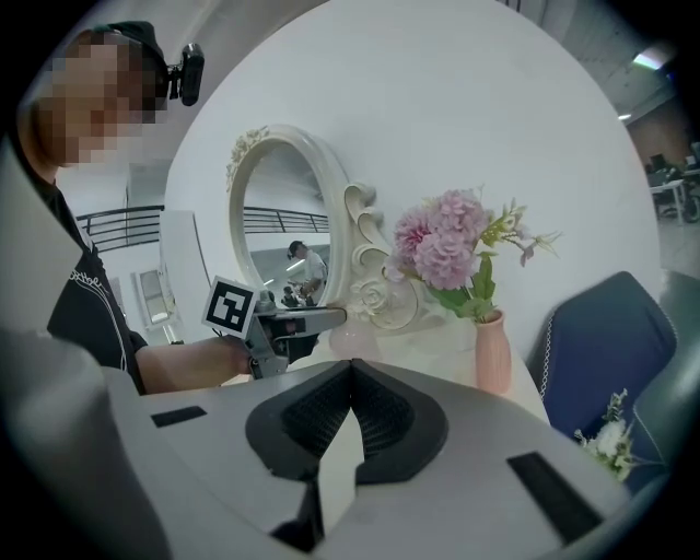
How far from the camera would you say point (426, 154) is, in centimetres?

25.9 centimetres

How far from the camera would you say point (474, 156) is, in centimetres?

22.1 centimetres

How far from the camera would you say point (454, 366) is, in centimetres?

29.1 centimetres

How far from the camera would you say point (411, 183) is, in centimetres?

28.5 centimetres

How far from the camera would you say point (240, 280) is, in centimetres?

58.3 centimetres

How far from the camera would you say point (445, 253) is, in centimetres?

10.0 centimetres

